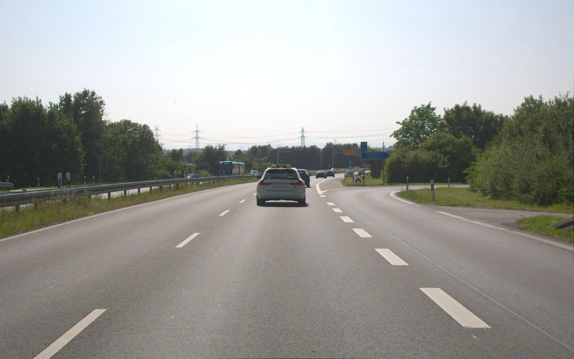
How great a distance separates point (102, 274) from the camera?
14.3 metres

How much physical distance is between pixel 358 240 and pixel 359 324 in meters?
11.2

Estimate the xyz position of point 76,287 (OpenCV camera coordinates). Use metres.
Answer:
(-2.55, 1.36, 12.56)

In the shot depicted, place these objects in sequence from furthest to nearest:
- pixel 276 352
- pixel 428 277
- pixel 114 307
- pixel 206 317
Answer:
1. pixel 428 277
2. pixel 114 307
3. pixel 206 317
4. pixel 276 352

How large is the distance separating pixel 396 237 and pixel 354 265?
6.22m

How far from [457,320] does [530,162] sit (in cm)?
4720

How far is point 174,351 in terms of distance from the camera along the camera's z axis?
8395 mm

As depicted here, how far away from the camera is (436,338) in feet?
29.5

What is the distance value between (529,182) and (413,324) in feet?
147

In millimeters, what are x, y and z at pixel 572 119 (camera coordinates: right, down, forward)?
(16432, -3227, 58671)

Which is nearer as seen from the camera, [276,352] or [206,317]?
[276,352]

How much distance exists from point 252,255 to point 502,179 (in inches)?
1772

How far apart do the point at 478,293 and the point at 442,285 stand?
70 cm

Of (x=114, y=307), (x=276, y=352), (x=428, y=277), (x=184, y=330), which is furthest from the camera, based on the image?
(x=428, y=277)

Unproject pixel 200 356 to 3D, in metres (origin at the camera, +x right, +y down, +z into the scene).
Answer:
(-0.68, 1.44, 8.21)

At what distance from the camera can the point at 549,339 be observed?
912cm

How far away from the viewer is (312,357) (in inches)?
321

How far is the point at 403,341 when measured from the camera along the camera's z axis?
8.95 m

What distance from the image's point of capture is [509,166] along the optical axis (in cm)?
5801

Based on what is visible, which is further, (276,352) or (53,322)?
(53,322)

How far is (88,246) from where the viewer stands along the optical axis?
18.8 metres

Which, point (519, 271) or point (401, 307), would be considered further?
point (519, 271)

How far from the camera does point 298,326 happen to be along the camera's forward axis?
983cm
